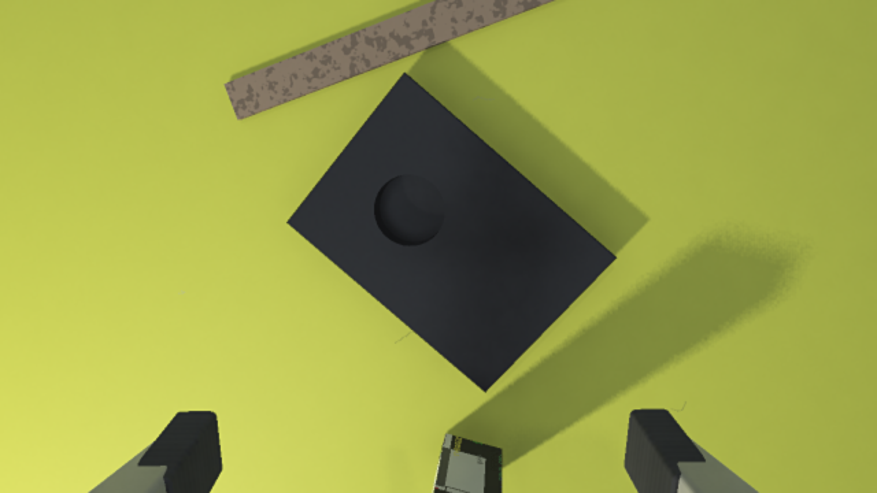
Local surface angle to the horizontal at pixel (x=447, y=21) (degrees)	0
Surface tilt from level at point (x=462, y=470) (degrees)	90
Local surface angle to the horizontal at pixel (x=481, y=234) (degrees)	0
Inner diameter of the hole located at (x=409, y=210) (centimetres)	2.9
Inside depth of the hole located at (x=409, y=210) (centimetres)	1.1
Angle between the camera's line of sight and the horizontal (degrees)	78
